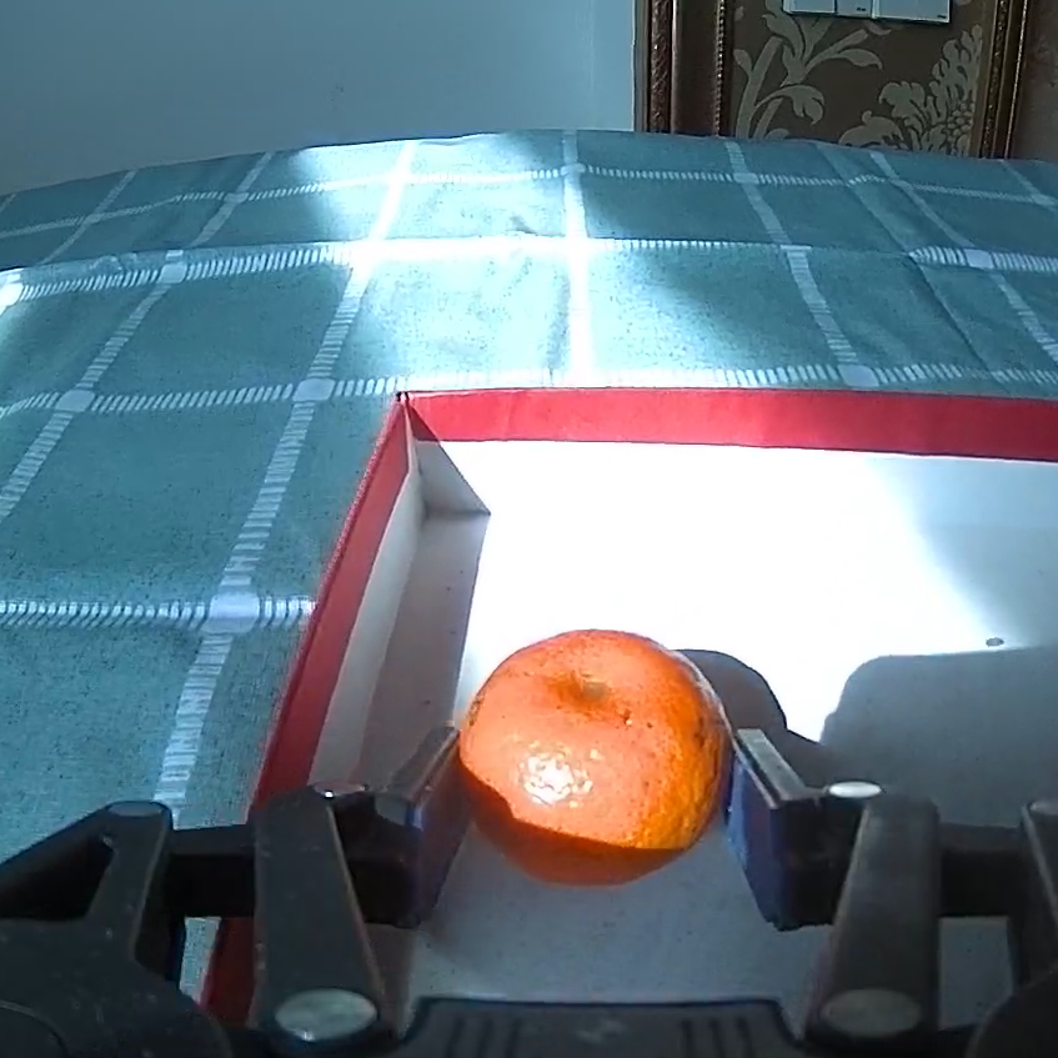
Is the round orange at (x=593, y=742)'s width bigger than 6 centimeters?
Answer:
no
